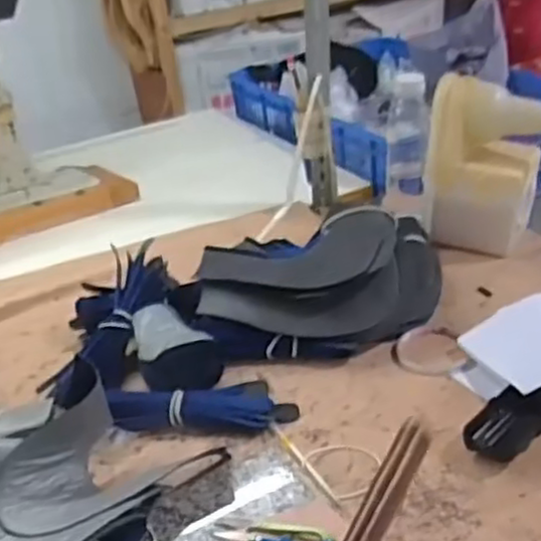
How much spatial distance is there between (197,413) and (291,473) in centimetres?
12.5

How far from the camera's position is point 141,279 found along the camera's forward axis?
2.717ft

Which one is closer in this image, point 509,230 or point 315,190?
point 509,230

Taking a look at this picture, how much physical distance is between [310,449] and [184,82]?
1837 millimetres

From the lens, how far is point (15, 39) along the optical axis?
239.2 cm

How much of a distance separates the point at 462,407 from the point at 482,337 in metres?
0.096

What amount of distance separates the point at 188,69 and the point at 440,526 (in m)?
1.966

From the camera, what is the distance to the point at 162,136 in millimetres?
1400

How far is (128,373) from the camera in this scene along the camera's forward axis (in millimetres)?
776

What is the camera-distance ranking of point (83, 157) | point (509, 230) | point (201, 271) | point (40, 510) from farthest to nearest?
point (83, 157)
point (509, 230)
point (201, 271)
point (40, 510)

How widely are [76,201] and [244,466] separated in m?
0.636

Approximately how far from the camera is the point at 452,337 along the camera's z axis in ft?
2.581

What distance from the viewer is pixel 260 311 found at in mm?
781

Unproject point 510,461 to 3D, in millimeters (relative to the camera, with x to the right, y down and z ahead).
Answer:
(214, 170, 621)

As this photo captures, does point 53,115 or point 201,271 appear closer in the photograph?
point 201,271

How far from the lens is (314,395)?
72.4 centimetres

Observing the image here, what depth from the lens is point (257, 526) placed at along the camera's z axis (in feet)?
1.808

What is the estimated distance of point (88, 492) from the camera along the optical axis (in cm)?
63.3

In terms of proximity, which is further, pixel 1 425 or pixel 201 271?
pixel 201 271

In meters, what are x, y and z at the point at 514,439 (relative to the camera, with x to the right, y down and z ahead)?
(0.219, 0.152, 0.629)

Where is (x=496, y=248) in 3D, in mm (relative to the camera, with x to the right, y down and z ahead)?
(296, -26, 947)

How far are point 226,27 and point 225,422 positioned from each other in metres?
1.866

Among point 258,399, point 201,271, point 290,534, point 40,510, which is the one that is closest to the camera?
point 290,534
